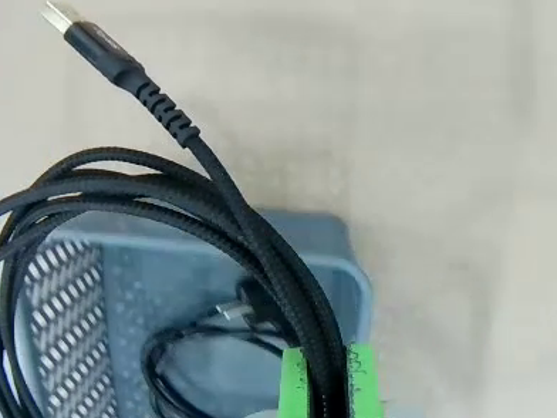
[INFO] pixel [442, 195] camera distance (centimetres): 38
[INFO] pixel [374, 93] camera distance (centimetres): 37
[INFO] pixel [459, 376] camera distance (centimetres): 42
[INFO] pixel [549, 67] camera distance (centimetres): 35
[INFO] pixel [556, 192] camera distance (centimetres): 37
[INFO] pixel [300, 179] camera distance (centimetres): 39
